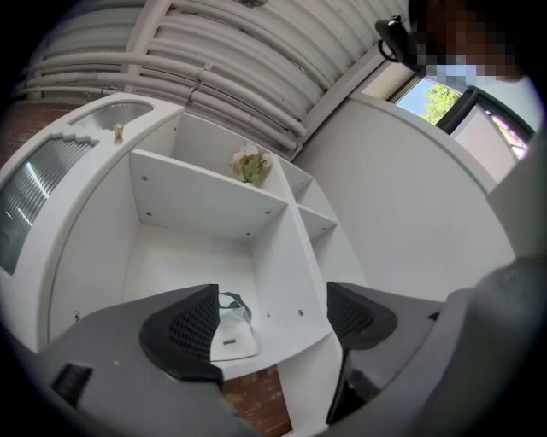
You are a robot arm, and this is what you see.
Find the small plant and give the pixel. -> (252,165)
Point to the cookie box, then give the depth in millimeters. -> I don't see any cookie box in this image.
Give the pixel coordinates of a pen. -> I can't spot any pen.
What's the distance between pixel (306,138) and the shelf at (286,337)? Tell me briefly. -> The distance separating pixel (306,138) and the shelf at (286,337) is roughly 1591 millimeters.
